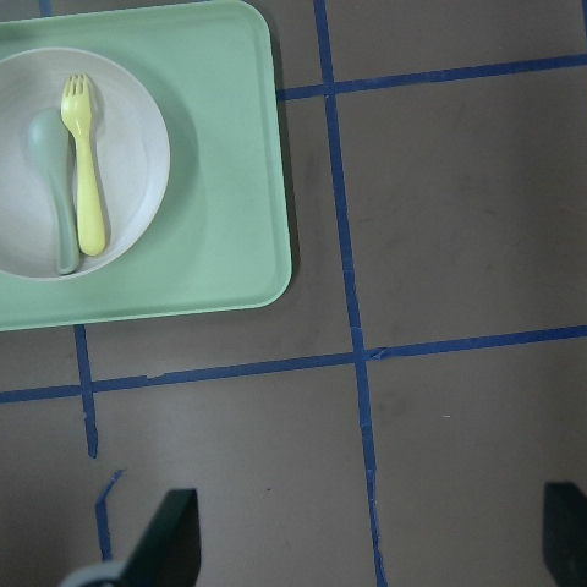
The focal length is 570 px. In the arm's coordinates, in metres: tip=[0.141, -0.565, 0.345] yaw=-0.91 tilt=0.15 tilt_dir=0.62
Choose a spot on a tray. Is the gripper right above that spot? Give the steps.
Tray: pixel (213, 251)
Spot straight below the gripper: (341, 378)
Error right in the image: about -0.110 m
Error up in the image: about 0.116 m
Image right, in the arm's axes = (cos(yaw), sin(yaw)) = (cos(-0.91), sin(-0.91)) = (0.614, -0.790)
Image up, in the arm's axes = (-sin(yaw), cos(yaw)) = (0.790, 0.614)
Move = error right * image right + error up * image up = -0.110 * (0.614, -0.790) + 0.116 * (0.790, 0.614) = (0.024, 0.158) m
Goal = tip + move = (0.141, -0.565) + (0.024, 0.158) = (0.165, -0.407) m
Distance to move = sqrt(0.024^2 + 0.158^2) = 0.160 m
Lined up (within 0.02 m)? 0.160 >= 0.02, so no
